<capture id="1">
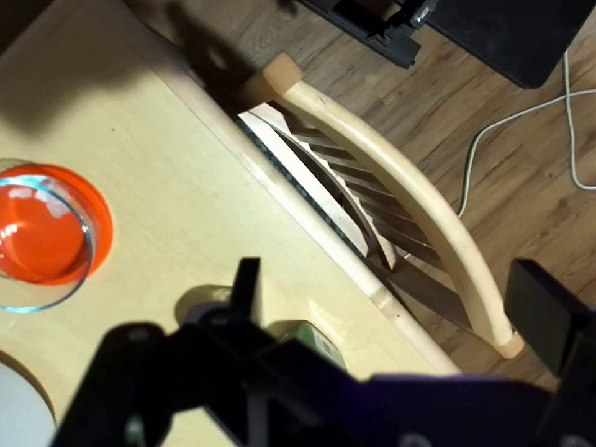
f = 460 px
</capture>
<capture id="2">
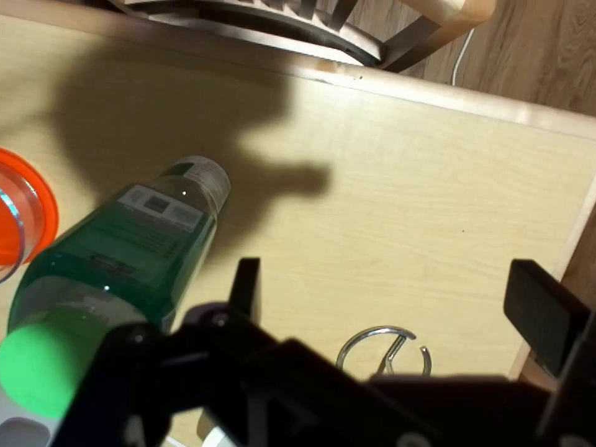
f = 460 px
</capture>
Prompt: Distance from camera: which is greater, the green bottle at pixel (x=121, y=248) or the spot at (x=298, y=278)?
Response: The spot at (x=298, y=278).

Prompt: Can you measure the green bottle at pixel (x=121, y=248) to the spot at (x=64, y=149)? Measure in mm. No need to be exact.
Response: 331 millimetres.

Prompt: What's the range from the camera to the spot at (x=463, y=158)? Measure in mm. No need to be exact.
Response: 561 millimetres.

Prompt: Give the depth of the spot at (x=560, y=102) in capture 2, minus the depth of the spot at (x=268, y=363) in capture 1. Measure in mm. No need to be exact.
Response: 1241 millimetres.

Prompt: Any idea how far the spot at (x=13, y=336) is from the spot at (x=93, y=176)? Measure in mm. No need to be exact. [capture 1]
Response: 245 millimetres.

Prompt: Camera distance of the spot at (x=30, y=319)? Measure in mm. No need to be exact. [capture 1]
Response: 590 millimetres.

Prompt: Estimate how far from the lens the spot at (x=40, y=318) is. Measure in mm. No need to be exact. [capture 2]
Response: 224 millimetres.

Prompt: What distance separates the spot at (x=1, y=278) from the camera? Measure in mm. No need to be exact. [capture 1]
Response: 547 millimetres.

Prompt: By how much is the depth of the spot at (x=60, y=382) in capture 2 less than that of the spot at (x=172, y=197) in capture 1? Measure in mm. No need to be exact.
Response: 347 millimetres.

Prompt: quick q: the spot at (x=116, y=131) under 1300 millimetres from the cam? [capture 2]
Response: Yes.

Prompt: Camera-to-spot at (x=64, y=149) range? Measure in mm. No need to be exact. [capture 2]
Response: 547 millimetres.

